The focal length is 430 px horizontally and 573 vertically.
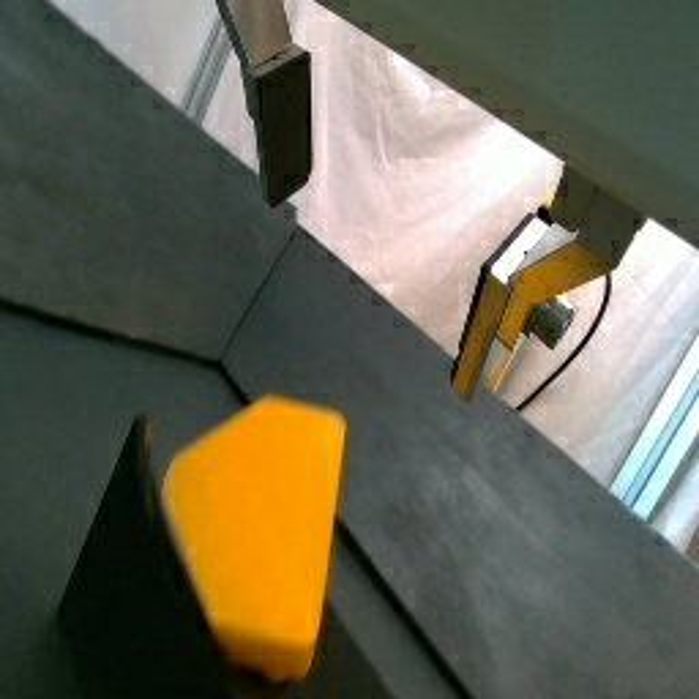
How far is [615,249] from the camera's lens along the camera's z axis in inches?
3.39

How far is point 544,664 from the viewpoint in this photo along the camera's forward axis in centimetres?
30.8

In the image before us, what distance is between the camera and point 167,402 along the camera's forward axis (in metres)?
0.36

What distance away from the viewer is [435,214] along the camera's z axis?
0.63 meters

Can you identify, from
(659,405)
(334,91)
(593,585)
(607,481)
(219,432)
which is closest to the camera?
(219,432)

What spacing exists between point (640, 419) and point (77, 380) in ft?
1.76

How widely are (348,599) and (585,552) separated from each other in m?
0.20

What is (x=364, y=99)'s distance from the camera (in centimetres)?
74.2

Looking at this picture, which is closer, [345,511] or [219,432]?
[219,432]

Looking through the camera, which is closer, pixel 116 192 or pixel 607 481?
pixel 116 192

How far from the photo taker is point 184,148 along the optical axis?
463 mm

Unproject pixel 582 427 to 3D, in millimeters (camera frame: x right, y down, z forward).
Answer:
(276, 64, 485)

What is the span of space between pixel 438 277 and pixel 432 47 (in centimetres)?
55.3

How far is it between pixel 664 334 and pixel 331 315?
0.37 m

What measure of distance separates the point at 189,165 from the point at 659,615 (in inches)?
20.87

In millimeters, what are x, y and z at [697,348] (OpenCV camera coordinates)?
(356, -3, 423)

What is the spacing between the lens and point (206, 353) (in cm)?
45.8

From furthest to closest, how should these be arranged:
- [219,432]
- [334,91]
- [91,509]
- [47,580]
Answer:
1. [334,91]
2. [91,509]
3. [47,580]
4. [219,432]

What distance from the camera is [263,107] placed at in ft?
0.46

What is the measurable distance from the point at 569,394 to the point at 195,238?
44.6 centimetres

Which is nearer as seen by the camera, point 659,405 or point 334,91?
point 659,405

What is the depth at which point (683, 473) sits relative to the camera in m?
0.41

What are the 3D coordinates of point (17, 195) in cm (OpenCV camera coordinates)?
(-24.5, -8.9, 32.1)
